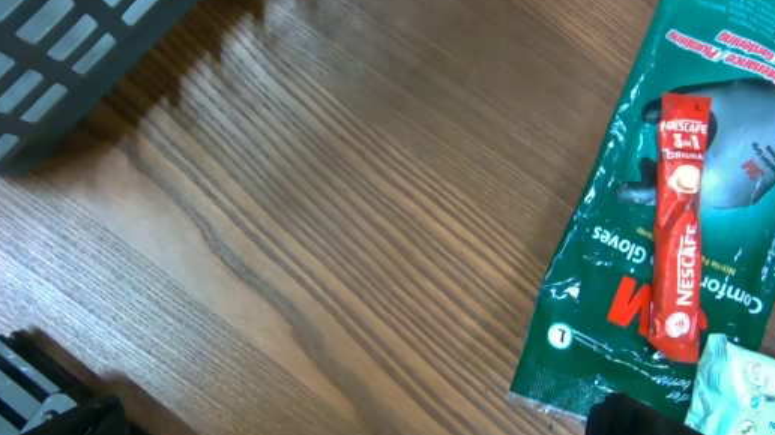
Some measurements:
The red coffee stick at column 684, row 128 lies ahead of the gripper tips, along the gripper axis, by 8 inches.
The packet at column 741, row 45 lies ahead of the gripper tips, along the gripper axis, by 9 inches.
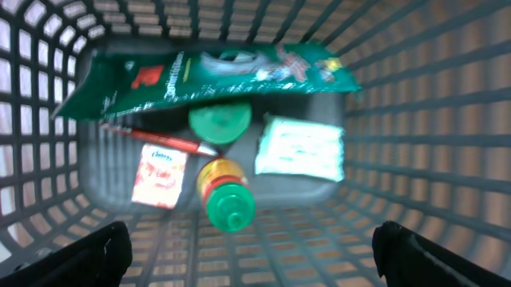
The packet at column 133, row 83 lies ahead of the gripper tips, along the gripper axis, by 8 inches.
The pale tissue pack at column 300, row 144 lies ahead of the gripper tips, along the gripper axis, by 10 inches.
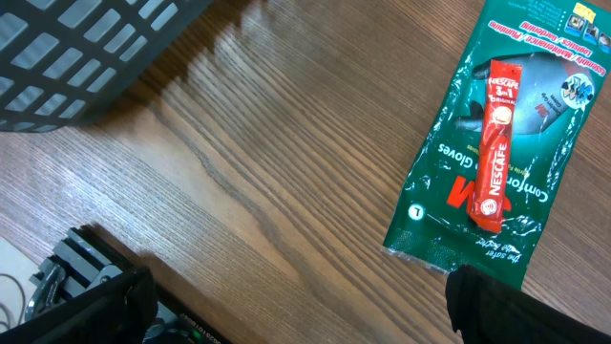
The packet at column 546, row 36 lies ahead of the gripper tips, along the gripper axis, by 10 inches.
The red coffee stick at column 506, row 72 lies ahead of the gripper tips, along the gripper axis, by 9 inches.
